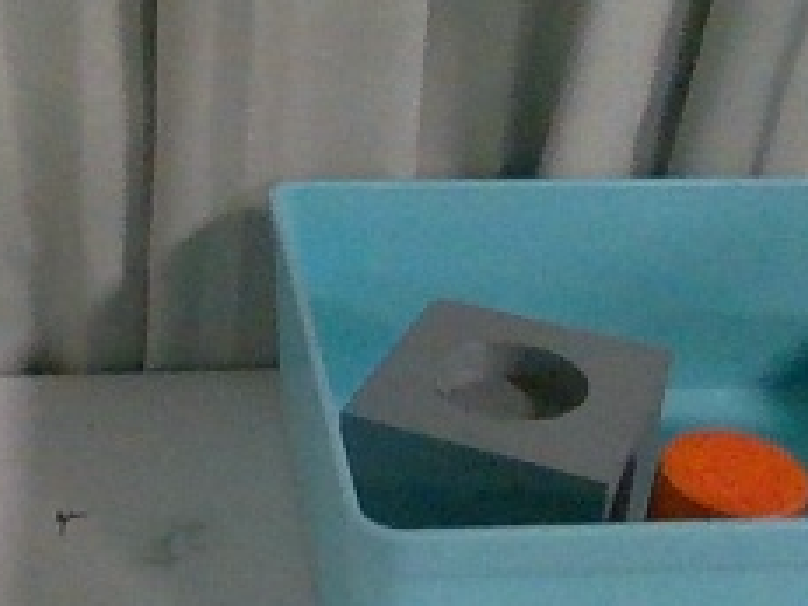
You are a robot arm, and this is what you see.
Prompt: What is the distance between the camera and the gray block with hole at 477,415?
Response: 18.0 inches

